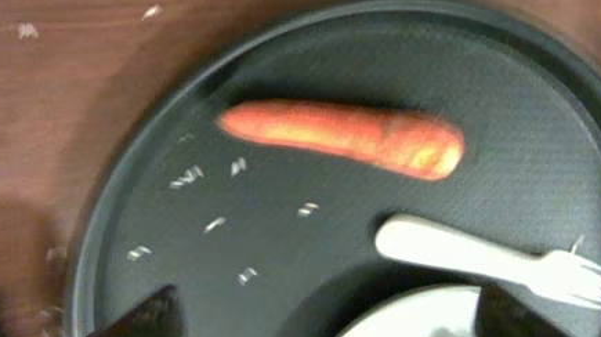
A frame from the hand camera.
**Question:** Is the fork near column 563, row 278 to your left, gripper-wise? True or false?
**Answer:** false

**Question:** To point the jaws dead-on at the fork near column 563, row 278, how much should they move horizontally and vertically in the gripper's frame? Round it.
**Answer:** 15 centimetres right / 14 centimetres down

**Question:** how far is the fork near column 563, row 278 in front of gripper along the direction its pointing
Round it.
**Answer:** 16 centimetres

